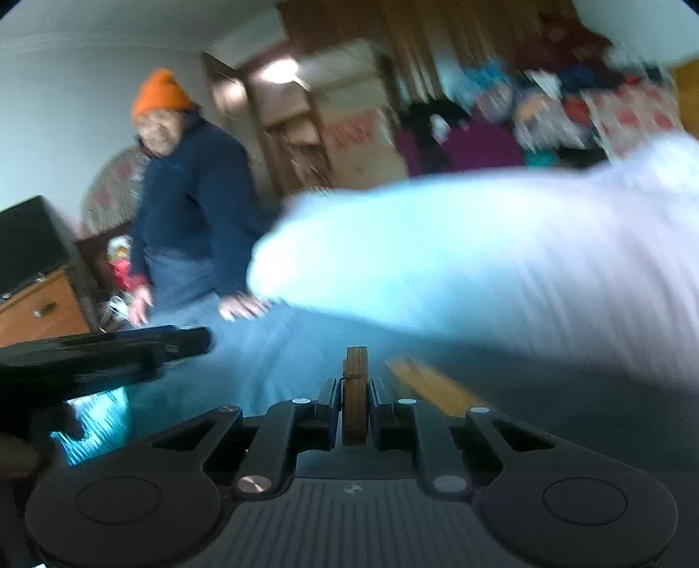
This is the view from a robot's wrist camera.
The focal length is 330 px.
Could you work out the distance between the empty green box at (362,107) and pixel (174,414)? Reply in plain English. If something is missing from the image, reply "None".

None

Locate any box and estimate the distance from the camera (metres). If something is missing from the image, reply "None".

(430,384), 0.308 meters

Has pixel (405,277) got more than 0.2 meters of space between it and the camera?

Yes.

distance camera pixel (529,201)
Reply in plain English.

It's about 0.360 meters away.

